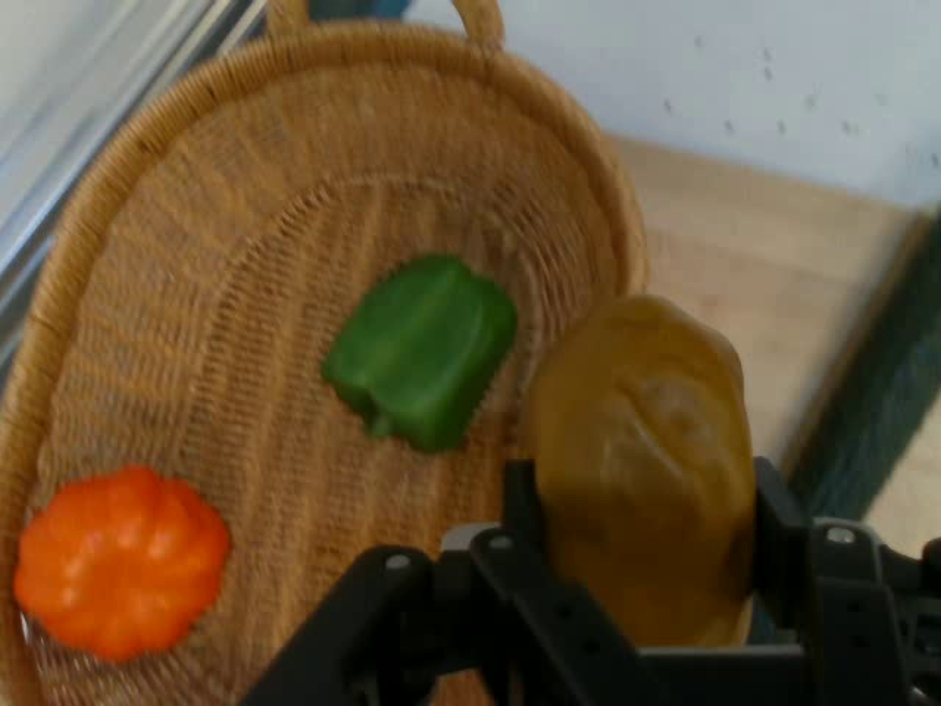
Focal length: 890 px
1. need width of the orange pumpkin-shaped vegetable at x=118, y=556
(A) 2.0 centimeters (B) 7.8 centimeters (C) 4.0 centimeters
B
2. Estimate the distance that separates the green bell pepper at x=424, y=349 and the orange pumpkin-shaped vegetable at x=118, y=556.
(A) 14.8 centimeters (B) 9.0 centimeters
A
3. how far away is the orange pumpkin-shaped vegetable at x=118, y=556 from the camera in this shot
(A) 24.1 centimeters (B) 36.0 centimeters
B
